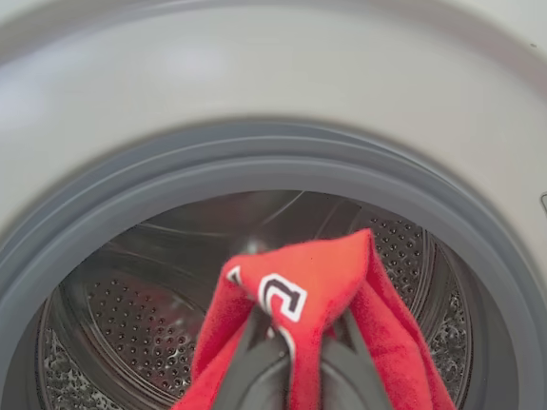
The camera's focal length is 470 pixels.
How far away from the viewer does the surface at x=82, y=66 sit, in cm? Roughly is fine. 18 cm
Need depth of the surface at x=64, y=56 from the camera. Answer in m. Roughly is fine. 0.18 m
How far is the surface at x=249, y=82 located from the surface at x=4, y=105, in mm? 93 mm
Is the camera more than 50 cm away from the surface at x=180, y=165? no
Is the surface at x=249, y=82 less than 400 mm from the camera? yes
